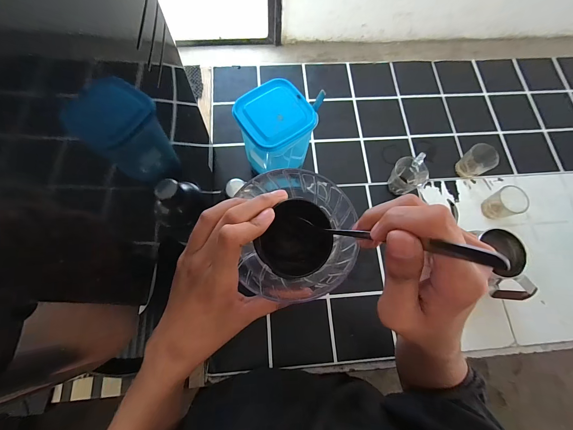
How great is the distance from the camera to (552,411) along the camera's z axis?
136.5 cm

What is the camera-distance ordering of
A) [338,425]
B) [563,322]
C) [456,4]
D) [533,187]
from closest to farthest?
[338,425] → [563,322] → [533,187] → [456,4]

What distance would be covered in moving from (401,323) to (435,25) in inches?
103.73

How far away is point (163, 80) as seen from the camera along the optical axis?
1.536 ft

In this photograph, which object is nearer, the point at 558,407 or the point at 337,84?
the point at 337,84

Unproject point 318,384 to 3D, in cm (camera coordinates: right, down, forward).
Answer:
(4.4, 23.3, 38.0)

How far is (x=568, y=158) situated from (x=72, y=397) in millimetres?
1053

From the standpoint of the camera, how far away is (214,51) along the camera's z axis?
4.700 ft

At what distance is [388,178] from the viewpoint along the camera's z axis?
524 millimetres

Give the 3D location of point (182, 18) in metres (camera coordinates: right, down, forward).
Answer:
(-0.660, -1.244, 1.753)

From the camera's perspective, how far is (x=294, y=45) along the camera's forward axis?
2088mm

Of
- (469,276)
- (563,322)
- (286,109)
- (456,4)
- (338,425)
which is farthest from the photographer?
(456,4)

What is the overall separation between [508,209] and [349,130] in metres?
0.318

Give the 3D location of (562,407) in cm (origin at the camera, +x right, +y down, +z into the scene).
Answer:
(136.6, 95.0, 136.5)

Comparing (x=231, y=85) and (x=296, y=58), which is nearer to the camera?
(x=231, y=85)

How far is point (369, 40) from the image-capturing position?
2.103 meters

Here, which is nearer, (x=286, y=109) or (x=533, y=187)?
(x=286, y=109)

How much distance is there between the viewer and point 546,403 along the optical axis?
1.373m

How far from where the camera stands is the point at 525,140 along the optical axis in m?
0.630

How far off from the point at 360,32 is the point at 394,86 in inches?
71.52

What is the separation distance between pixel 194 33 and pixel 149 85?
173.9cm

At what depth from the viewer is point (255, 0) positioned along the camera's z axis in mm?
1758

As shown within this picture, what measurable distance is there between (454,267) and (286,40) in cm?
230.1
